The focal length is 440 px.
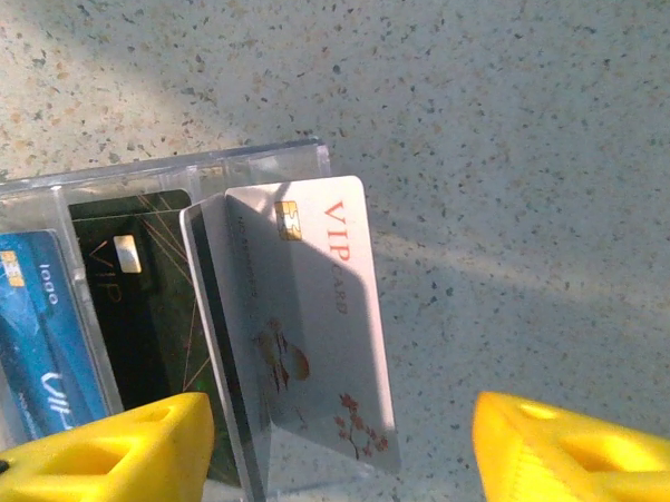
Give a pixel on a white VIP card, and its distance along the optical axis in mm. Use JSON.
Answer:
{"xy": [318, 315], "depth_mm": 124}

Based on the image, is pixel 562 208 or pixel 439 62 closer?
pixel 439 62

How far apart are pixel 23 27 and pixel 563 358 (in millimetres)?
275

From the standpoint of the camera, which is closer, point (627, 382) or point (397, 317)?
point (397, 317)

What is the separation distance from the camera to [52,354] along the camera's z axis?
12.6 centimetres

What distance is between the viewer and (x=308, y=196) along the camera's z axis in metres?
0.113

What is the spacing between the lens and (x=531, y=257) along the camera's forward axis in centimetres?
21.5

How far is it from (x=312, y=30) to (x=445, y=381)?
16.7 cm

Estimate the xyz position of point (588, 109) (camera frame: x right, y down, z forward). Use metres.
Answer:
(0.123, -0.069, 0.210)

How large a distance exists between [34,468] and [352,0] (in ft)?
0.574

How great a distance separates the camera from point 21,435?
0.145m

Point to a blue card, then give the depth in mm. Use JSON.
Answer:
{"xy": [39, 343], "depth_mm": 127}

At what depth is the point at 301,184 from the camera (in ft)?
0.371

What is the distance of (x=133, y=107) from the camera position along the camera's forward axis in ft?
0.504

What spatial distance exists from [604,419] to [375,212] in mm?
192

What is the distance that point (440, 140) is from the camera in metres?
0.190

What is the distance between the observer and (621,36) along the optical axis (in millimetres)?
208

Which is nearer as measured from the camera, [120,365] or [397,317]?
[120,365]

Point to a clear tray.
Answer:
[145, 170]

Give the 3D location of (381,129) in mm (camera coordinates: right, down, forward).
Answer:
(19, -50, 181)

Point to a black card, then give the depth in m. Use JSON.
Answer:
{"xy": [145, 315], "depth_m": 0.124}
